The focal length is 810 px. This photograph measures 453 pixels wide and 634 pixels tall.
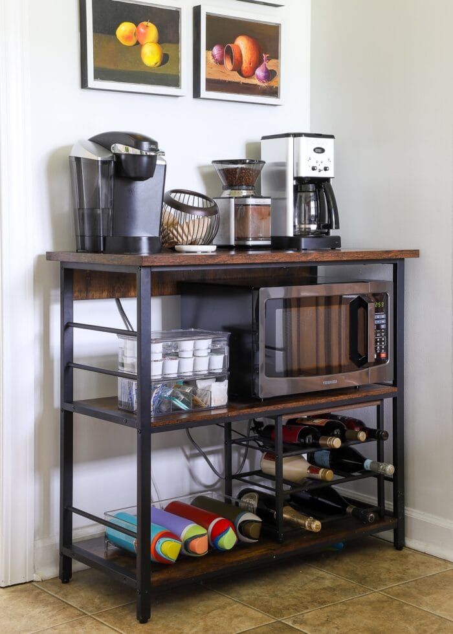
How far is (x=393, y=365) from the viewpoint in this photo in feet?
8.50

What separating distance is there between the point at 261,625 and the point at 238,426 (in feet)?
2.83

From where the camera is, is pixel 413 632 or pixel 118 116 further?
pixel 118 116

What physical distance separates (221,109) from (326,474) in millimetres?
1254

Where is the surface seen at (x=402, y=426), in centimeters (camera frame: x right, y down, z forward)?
(57, 36, 262)

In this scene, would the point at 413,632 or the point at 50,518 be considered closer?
the point at 413,632

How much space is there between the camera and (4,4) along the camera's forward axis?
88.7 inches

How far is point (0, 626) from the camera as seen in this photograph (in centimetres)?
210

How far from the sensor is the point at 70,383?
7.77 ft

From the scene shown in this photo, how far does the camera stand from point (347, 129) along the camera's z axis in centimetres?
283

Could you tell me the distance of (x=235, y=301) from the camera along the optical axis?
7.75 feet

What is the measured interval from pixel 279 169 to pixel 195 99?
14.2 inches

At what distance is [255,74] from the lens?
2.77 meters

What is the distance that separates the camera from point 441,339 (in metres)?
2.54

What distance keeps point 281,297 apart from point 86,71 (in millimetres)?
886

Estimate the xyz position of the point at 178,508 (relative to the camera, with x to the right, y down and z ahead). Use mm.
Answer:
(-144, 579, 2439)

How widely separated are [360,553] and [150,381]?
1039mm

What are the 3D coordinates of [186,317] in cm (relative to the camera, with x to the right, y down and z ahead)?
(-13, 0, 260)

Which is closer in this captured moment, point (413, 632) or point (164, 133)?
point (413, 632)

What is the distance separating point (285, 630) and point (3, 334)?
3.69 feet

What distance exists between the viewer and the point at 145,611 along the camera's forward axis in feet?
6.91
